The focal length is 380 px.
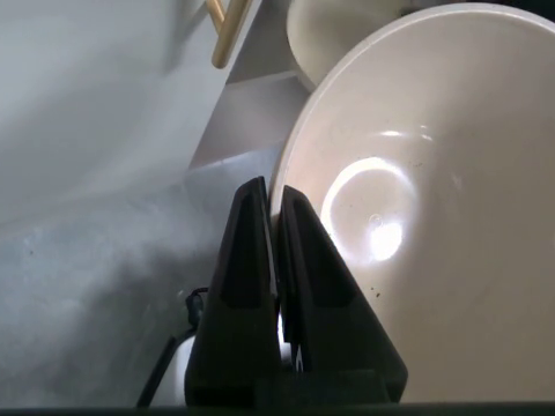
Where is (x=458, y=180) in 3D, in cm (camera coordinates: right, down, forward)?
(11.1, -1.7, 24.1)

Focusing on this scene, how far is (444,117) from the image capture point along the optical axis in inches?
8.87

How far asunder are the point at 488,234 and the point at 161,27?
22.9 cm

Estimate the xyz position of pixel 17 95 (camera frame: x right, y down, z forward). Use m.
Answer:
(-0.158, -0.069, 0.214)

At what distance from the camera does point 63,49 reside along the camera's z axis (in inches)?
7.65

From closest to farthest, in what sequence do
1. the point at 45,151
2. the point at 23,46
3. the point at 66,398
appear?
the point at 23,46, the point at 45,151, the point at 66,398

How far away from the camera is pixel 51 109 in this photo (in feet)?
0.803

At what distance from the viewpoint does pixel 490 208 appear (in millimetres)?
236

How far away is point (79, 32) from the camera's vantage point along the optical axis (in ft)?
0.619

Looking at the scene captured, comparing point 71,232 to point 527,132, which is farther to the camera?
point 71,232

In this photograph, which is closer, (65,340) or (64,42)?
(64,42)

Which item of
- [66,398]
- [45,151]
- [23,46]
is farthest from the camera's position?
[66,398]

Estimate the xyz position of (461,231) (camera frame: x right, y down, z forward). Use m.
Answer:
(0.112, 0.014, 0.238)

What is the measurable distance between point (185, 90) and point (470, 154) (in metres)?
0.219

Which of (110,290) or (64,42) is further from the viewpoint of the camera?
(110,290)

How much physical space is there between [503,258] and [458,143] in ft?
0.235

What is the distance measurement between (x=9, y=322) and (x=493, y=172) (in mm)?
787

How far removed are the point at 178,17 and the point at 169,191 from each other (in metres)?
0.619

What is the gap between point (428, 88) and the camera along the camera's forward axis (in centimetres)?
21.0

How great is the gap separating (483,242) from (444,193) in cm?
3.6

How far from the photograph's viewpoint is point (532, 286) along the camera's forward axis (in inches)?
8.61

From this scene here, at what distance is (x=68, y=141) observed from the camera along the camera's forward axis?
304 mm

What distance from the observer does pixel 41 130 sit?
265 millimetres
